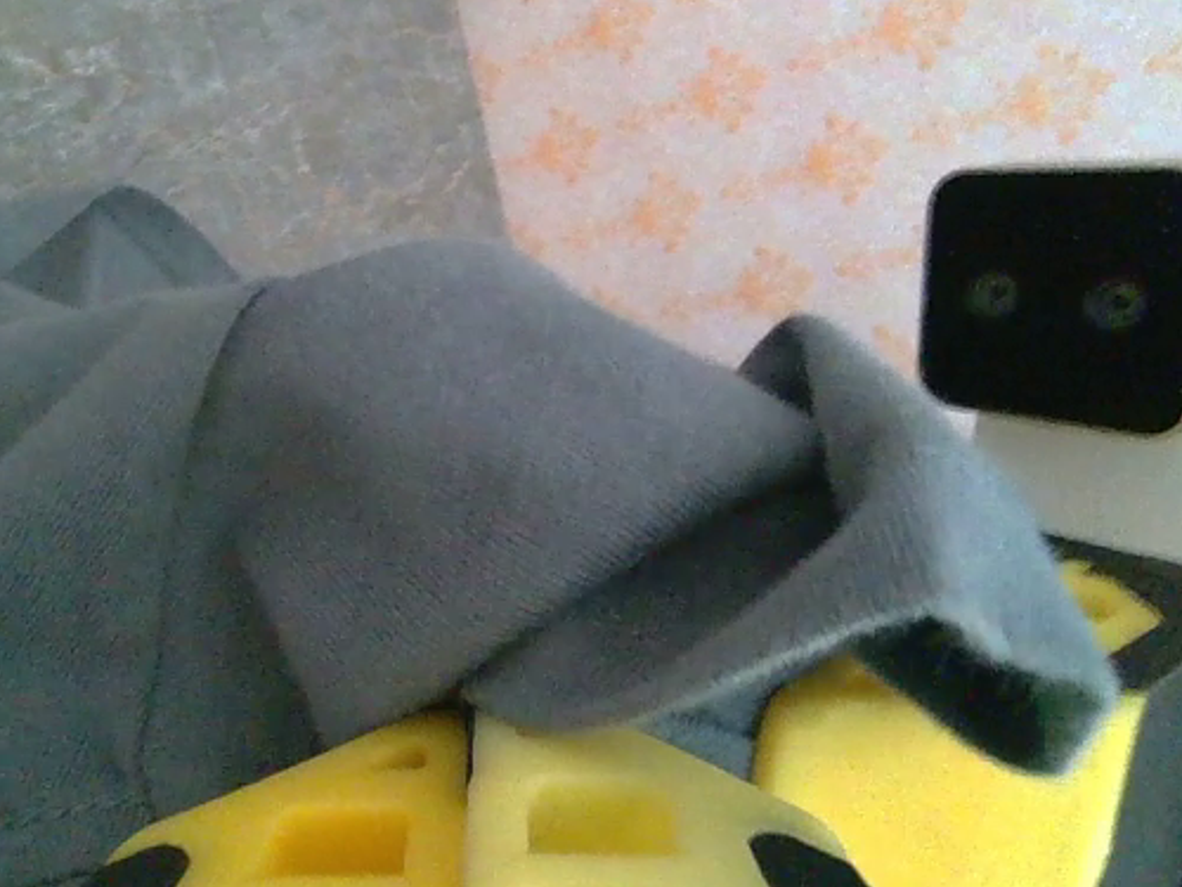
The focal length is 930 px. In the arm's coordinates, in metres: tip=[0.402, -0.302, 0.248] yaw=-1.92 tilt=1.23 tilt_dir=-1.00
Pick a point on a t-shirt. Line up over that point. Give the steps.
T-shirt: pixel (421, 455)
Where the gripper would land: (302, 737)
Error right in the image ≈ -0.016 m (as if seen from straight overhead; perspective puts the point's pixel right of the landing spot)
Error up in the image ≈ 0.024 m
Image right, in the arm's axes = (cos(yaw), sin(yaw)) = (cos(-1.92), sin(-1.92)) = (-0.342, -0.940)
Image up, in the arm's axes = (-sin(yaw), cos(yaw)) = (0.940, -0.342)
Move = error right × image right + error up × image up = -0.016 × (-0.342, -0.940) + 0.024 × (0.940, -0.342) = (0.028, 0.007) m
Goal = tip + move = (0.402, -0.302) + (0.028, 0.007) = (0.430, -0.295) m
Length of the move = √(0.028² + 0.007²) = 0.029 m
Lined up before the move (within 0.02 m)? 0.029 ≥ 0.02, so no
